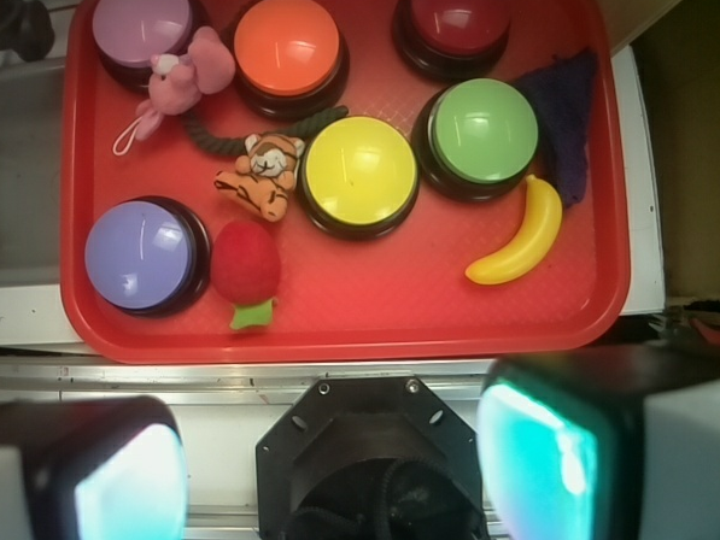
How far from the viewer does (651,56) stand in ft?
1.054

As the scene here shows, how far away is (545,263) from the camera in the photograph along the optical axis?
31.2 centimetres

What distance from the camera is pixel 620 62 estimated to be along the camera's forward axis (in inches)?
12.80

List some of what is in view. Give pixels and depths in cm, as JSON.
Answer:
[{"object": "pink plush bunny", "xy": [177, 81], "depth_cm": 24.2}, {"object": "pink button", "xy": [142, 23], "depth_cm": 25.3}, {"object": "red tray", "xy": [451, 318], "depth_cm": 30.3}]

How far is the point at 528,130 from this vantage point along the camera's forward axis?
278mm

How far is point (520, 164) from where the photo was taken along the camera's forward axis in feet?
0.908

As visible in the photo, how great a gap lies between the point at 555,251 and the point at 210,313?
0.267m

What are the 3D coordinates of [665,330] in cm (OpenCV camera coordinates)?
(26.1, 5.2, 33.4)

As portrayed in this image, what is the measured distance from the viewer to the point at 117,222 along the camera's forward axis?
24.8 cm

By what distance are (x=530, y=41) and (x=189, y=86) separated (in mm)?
260

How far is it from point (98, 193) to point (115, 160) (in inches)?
1.08

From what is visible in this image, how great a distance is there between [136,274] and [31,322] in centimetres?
12.4

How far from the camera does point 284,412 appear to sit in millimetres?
290

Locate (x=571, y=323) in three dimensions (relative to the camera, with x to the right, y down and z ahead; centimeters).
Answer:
(16.2, 4.1, 30.8)

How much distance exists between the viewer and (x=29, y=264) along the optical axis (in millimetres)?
288
